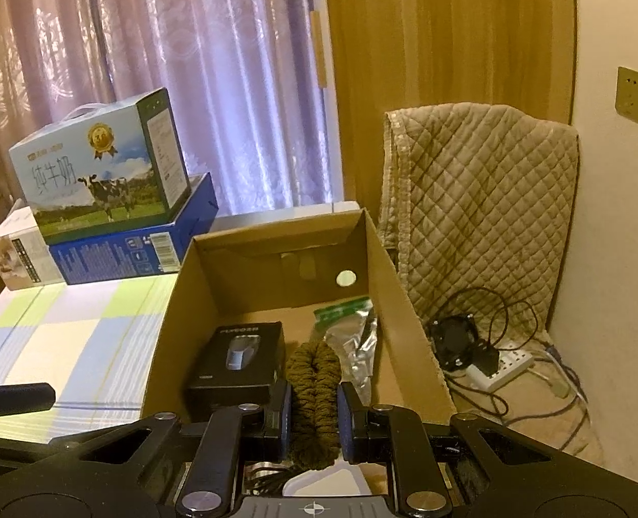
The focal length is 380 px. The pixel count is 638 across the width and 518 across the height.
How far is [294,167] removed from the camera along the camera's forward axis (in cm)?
154.5

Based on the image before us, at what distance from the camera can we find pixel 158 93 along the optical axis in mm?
534

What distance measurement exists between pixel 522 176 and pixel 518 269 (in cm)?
20.6

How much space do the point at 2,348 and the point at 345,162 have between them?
729 millimetres

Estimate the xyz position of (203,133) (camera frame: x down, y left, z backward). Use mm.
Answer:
(-530, 473, -1493)

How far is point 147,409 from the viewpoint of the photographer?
9.55 inches

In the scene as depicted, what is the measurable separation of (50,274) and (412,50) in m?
0.798

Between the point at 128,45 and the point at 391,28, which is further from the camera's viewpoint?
the point at 128,45

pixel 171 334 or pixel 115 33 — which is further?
pixel 115 33

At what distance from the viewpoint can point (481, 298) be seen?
0.793 m

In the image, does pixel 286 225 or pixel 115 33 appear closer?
pixel 286 225

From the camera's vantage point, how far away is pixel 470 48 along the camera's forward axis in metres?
0.592

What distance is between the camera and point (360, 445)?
0.087 m

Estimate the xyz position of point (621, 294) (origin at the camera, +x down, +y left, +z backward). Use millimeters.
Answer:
(48, -568, -551)

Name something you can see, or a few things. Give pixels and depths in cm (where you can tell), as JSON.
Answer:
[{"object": "brown braided cord", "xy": [314, 396]}, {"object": "black product box", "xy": [238, 360], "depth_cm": 35.4}, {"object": "open cardboard box", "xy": [171, 333], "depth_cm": 32.7}]

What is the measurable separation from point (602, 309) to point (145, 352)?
820 mm

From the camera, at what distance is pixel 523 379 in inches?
28.46

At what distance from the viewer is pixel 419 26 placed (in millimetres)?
574
